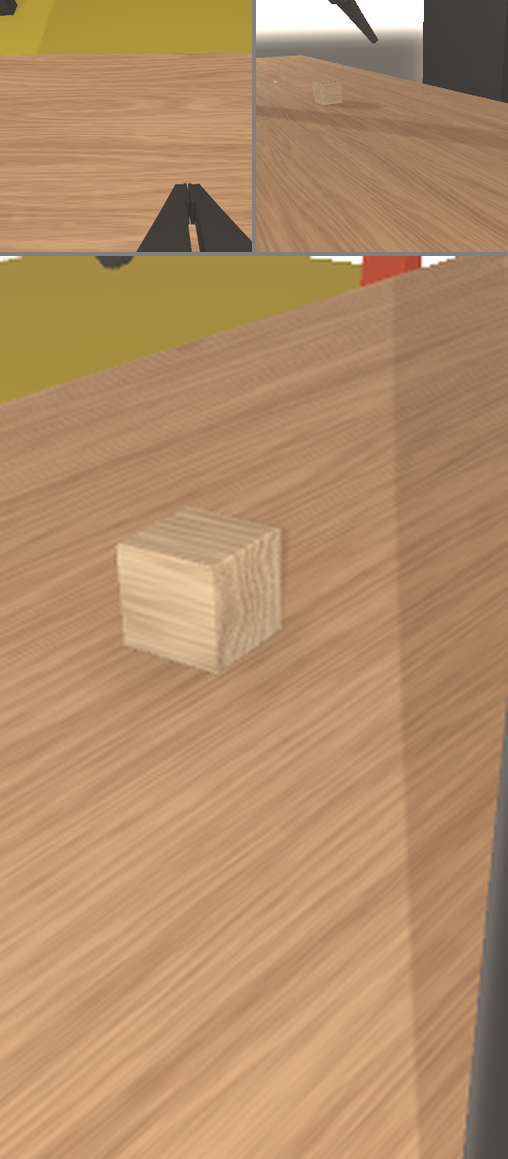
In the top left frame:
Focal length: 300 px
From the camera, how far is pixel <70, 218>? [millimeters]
about 303 millimeters
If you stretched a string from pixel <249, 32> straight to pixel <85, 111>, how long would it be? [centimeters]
about 155.1 centimeters
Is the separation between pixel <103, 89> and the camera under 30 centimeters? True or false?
false
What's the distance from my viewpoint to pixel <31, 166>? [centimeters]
about 33.7 centimeters
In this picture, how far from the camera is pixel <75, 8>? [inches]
about 74.5 inches
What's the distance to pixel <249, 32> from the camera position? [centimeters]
about 161.3 centimeters
